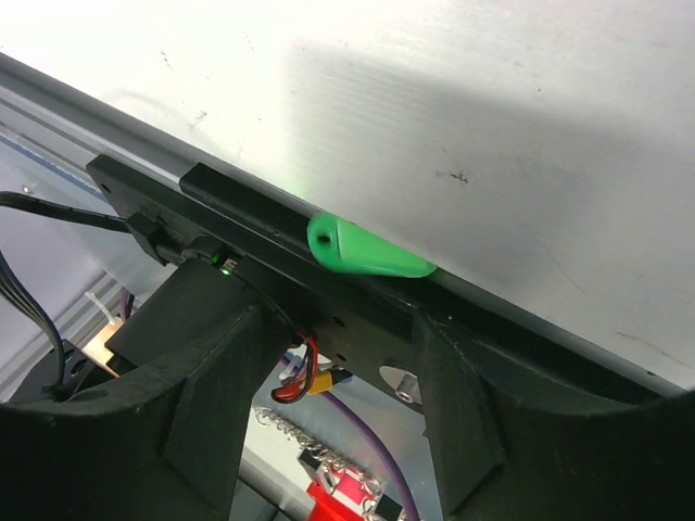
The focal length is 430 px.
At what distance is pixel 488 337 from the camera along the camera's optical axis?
0.426 ft

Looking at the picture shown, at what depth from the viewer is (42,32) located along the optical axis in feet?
0.516

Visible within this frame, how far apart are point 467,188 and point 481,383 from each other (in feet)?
0.142

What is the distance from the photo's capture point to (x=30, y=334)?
1.448ft

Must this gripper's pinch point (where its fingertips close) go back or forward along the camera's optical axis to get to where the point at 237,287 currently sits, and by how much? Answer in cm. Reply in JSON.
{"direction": "forward", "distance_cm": 2.3}

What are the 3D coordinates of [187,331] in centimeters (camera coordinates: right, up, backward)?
(-6.0, -2.8, -16.2)

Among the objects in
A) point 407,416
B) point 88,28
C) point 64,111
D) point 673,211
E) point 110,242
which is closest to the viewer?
point 673,211

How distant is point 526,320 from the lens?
0.126 meters

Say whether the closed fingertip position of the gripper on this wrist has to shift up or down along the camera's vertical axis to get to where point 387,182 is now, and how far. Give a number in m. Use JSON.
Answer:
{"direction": "up", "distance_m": 0.039}

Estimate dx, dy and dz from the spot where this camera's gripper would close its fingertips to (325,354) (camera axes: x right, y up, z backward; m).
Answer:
(-0.007, -0.028, -0.062)

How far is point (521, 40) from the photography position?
6.8 centimetres

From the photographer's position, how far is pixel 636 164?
0.072 metres

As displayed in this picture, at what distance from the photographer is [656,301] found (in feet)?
0.297

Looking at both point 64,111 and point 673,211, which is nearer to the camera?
point 673,211

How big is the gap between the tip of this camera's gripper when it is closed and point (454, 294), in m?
0.040

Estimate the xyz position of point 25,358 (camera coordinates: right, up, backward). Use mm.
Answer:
(-335, -105, -443)

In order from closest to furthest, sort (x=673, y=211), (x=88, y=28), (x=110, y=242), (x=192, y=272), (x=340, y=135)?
(x=673, y=211), (x=340, y=135), (x=88, y=28), (x=192, y=272), (x=110, y=242)

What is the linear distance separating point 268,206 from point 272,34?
3.07 inches

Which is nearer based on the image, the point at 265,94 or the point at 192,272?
the point at 265,94

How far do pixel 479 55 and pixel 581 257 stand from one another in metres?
0.050

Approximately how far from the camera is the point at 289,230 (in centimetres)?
16.1

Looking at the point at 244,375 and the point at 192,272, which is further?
the point at 192,272

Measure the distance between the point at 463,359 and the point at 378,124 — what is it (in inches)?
2.21

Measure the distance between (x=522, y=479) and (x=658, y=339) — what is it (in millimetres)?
60

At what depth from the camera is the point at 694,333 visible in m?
0.091

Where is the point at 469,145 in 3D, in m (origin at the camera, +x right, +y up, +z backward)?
(0.026, 0.023, -0.088)

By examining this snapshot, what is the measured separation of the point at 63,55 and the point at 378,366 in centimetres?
17.5
